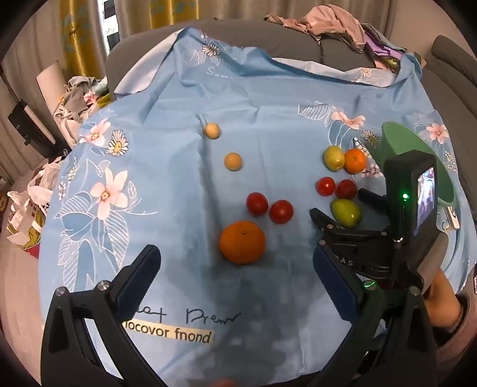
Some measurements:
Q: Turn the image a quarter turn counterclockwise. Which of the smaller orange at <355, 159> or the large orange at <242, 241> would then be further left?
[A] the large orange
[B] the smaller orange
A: [B] the smaller orange
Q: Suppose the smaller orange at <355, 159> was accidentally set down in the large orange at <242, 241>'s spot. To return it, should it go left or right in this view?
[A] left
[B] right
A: [B] right
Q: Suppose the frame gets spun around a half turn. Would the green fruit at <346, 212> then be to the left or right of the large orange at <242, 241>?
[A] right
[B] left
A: [B] left
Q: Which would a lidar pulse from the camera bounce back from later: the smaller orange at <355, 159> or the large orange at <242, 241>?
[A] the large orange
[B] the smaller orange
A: [B] the smaller orange
